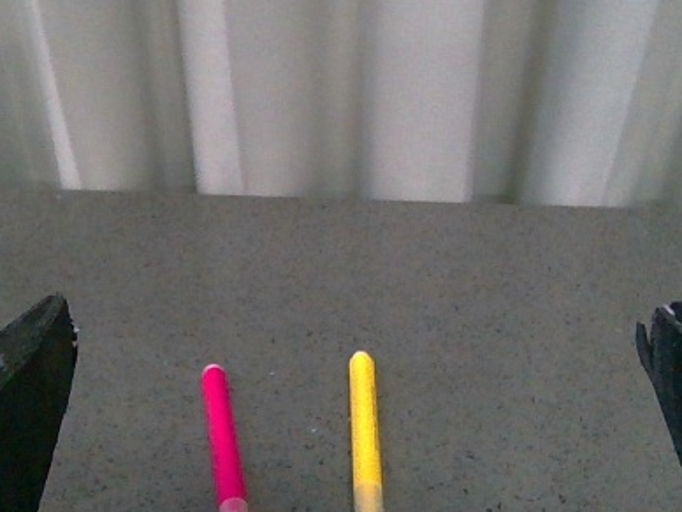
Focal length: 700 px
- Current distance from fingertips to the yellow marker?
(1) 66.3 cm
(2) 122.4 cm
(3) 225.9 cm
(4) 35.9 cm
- (4) 35.9 cm
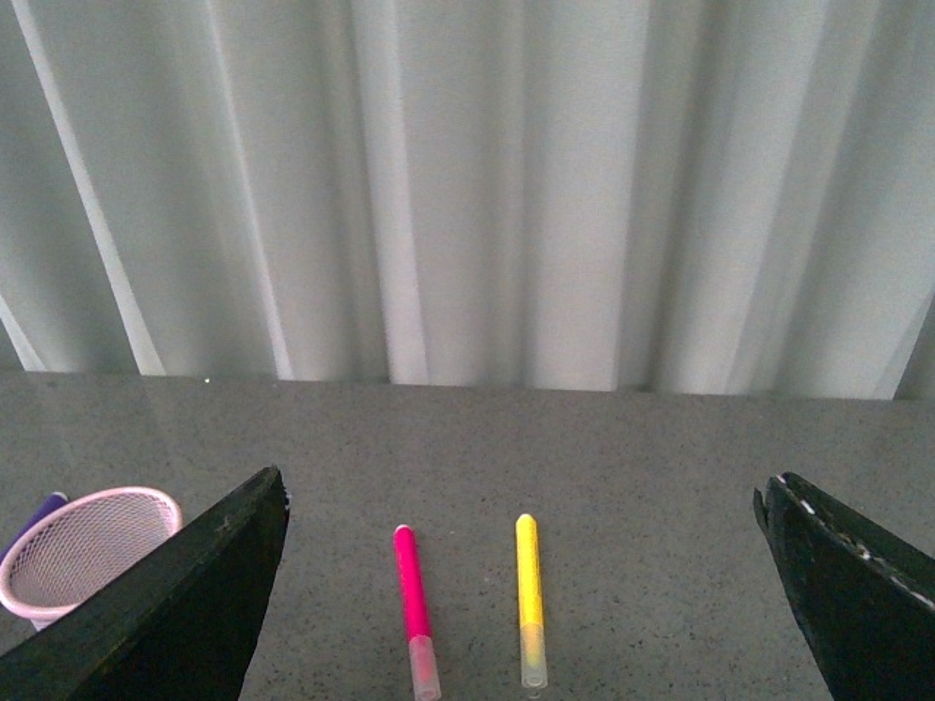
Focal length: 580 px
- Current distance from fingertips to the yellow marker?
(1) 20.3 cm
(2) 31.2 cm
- (2) 31.2 cm
